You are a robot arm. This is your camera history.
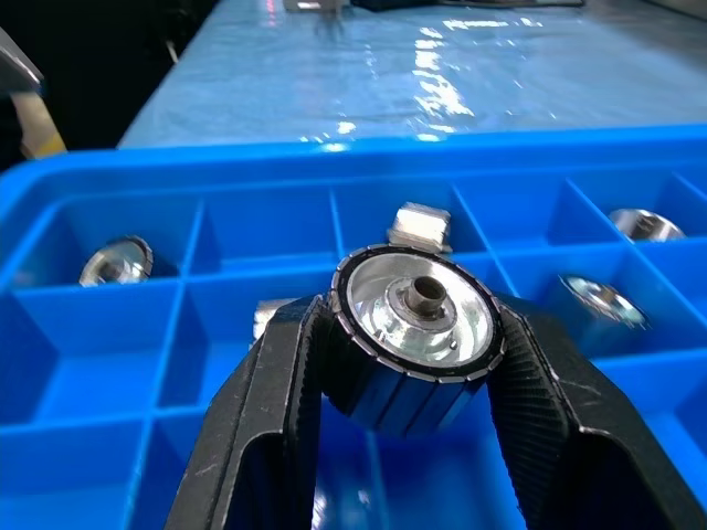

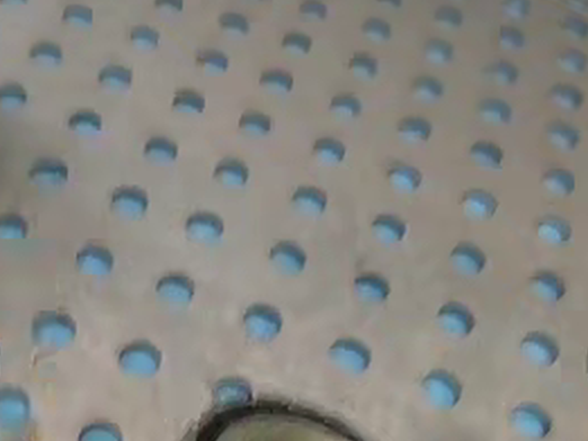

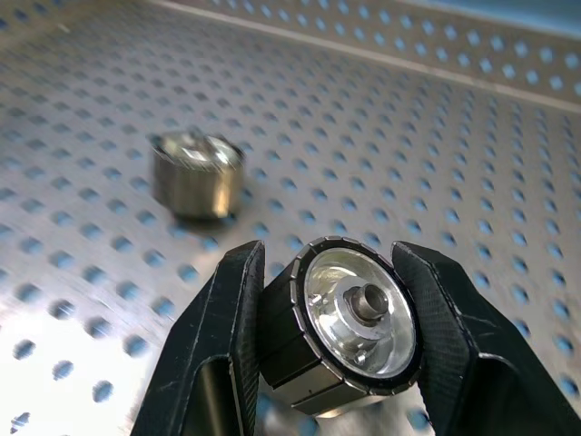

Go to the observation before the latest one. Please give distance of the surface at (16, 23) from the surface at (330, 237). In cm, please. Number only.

8.4

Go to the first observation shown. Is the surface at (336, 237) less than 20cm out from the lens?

yes

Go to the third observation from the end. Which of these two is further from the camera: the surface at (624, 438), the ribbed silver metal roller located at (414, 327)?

ribbed silver metal roller located at (414, 327)

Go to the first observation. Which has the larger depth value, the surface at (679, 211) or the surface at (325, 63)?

surface at (325, 63)

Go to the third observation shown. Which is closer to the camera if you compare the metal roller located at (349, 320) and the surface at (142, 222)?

metal roller located at (349, 320)

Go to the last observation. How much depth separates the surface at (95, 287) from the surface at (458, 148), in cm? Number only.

7.8

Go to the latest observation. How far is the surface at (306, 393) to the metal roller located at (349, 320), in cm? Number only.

2.1

